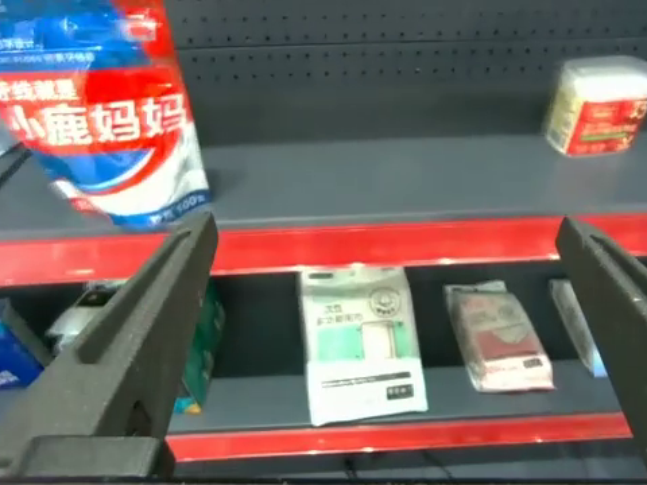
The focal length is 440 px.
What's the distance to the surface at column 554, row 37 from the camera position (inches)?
22.0 inches

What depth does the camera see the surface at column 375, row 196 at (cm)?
40.7 centimeters

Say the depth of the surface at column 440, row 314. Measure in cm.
77.8 centimeters

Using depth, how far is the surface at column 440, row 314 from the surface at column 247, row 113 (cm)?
47.2 centimeters

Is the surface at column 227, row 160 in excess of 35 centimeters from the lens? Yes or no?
yes

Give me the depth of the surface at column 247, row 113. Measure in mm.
556 millimeters

